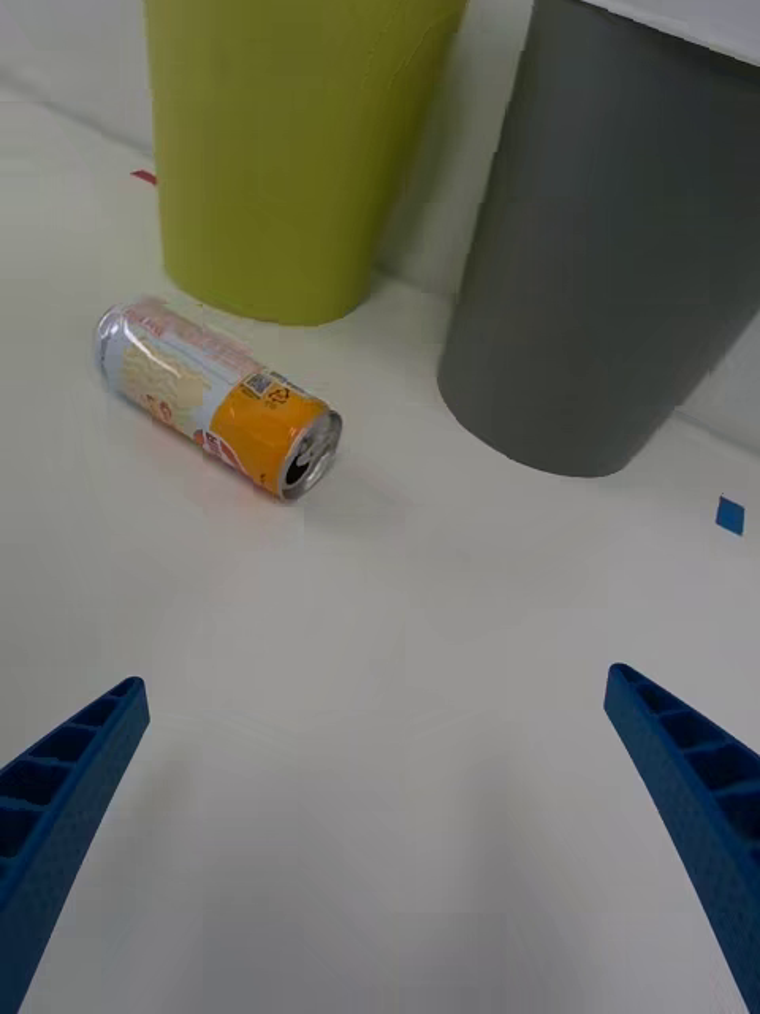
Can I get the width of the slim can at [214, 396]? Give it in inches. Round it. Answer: roughly 2 inches
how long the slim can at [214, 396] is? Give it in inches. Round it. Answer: roughly 5 inches
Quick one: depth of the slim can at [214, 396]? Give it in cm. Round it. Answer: roughly 30 centimeters
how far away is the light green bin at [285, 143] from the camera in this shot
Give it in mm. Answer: roughly 356 millimeters
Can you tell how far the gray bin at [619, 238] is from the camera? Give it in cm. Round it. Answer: roughly 30 centimeters
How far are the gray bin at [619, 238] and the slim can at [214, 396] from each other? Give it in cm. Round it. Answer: roughly 21 centimeters
